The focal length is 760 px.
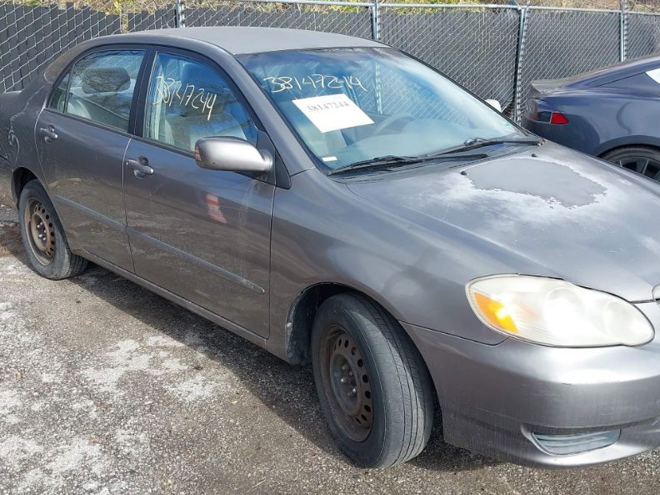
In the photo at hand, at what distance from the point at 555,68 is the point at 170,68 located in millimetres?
8552

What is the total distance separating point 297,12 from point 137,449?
6127 millimetres

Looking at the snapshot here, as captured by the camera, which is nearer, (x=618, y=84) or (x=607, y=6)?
(x=618, y=84)

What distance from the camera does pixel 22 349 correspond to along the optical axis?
409 cm

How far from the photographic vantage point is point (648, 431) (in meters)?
2.61

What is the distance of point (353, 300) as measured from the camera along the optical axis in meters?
2.88

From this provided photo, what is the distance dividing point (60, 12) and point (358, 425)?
548cm

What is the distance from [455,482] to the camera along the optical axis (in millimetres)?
2987

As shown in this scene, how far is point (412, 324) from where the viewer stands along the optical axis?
2.65 meters

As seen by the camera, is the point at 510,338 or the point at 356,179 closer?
the point at 510,338

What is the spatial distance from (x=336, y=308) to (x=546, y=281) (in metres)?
0.81

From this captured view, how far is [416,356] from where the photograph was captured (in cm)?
273

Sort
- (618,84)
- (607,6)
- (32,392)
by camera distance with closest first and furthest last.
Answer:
(32,392) < (618,84) < (607,6)

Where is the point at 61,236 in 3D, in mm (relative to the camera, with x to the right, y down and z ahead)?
(-1702, -69, 4815)

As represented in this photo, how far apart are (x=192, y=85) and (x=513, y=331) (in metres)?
2.08

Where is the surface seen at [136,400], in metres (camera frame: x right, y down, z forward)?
(-0.91, 0.71, 3.57)

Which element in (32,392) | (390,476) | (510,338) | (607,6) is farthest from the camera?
(607,6)

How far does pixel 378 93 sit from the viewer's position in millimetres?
3732

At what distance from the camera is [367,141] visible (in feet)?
11.1

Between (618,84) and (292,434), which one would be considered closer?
(292,434)

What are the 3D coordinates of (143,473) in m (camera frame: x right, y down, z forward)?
(-0.74, 0.90, 3.03)

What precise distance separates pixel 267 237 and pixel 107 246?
1.49 meters

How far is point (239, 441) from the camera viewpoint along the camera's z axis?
3247 millimetres
